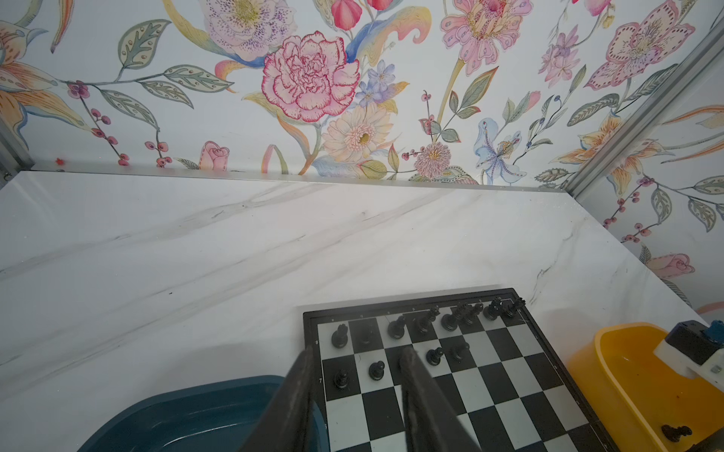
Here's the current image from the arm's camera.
If you stood in front of the camera, facing it, which way, left or right, would you turn your head to look straight at the dark teal tray near column 202, row 418?
Right.

To set a sponge in the same half of the image as the part of the dark teal tray near column 202, row 418, should the robot put it in the left or right half?
Left.

